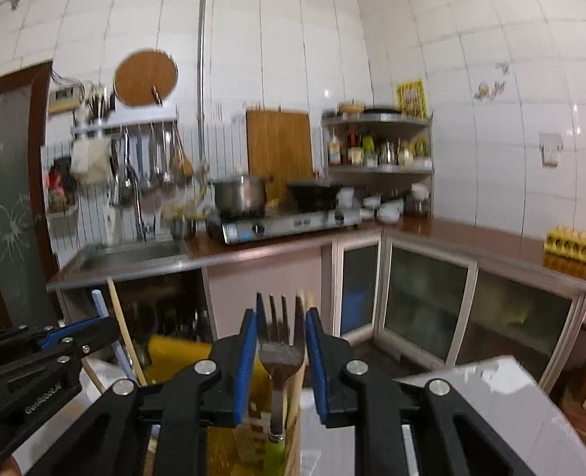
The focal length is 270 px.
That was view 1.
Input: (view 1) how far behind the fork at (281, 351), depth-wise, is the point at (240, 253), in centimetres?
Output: 90.9 cm farther.
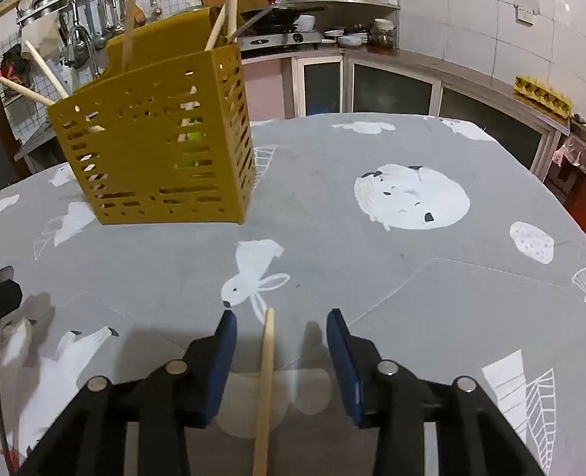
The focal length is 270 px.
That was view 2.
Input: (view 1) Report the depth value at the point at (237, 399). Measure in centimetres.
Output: Somewhere near 6.7 cm.
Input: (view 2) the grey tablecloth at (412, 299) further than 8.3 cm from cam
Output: yep
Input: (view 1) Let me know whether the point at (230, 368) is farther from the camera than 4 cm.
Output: yep
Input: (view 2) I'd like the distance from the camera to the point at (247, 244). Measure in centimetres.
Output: It's roughly 19.1 cm from the lens.
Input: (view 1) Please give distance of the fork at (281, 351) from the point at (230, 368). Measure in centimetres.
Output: Around 3.5 cm.
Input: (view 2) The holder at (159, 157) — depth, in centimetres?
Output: Its depth is about 17.3 cm.
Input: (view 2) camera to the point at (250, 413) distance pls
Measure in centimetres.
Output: That's 11.2 cm.
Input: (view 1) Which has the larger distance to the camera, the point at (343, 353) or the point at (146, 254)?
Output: Farther: the point at (146, 254)
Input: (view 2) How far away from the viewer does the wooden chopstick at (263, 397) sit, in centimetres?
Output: That's 11.8 cm.
